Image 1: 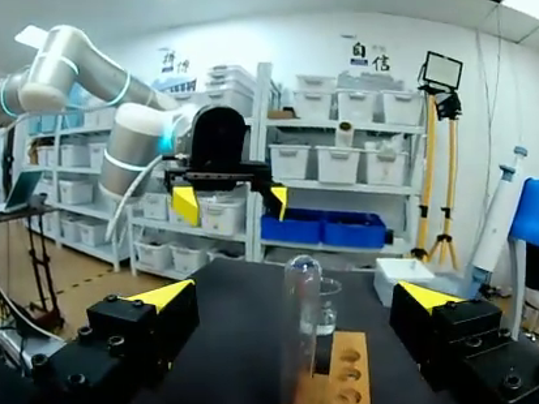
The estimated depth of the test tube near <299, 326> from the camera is 0.14 meters.
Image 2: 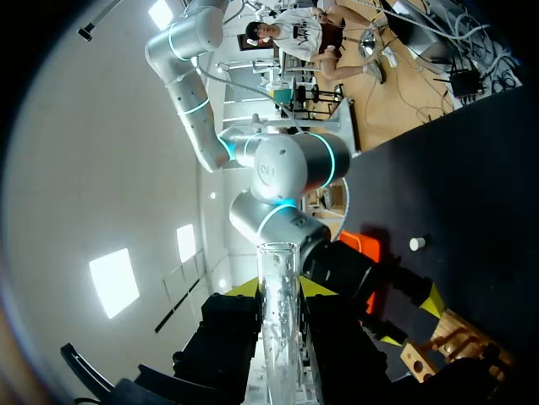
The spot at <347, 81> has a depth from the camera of 1.82 meters.
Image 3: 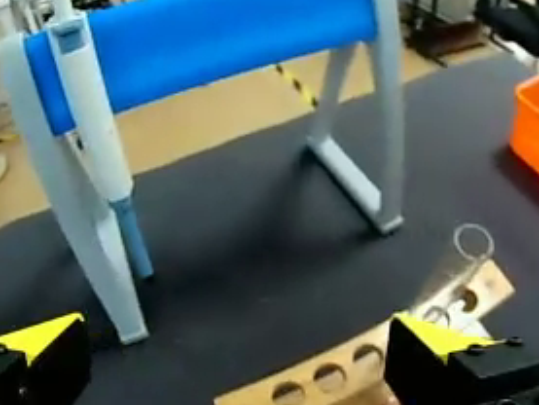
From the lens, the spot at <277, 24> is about 0.28 meters away.
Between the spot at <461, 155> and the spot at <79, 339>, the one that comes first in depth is the spot at <79, 339>.
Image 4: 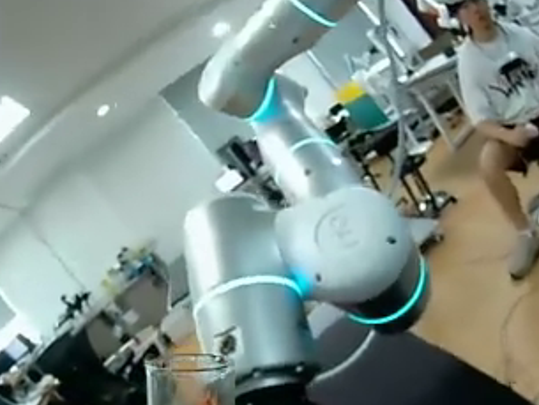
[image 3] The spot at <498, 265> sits 0.40 meters from the camera.
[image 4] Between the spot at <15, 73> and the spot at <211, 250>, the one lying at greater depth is the spot at <15, 73>.
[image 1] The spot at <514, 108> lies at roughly 1.78 meters from the camera.
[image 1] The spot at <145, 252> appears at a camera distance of 2.21 meters.
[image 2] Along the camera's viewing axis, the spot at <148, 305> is 1.59 meters out.
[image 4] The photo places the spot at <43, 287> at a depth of 4.48 meters.
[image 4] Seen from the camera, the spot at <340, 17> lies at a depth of 0.48 meters.
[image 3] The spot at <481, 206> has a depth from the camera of 0.45 meters.
